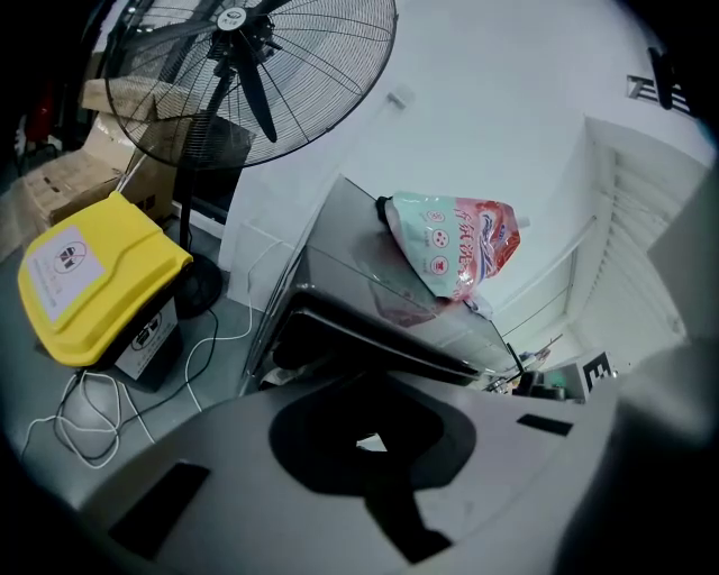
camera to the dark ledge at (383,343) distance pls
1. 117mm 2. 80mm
1
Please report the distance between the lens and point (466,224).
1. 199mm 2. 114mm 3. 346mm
1
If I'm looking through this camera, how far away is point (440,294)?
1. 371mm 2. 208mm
2
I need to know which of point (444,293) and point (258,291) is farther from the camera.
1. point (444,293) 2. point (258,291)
2
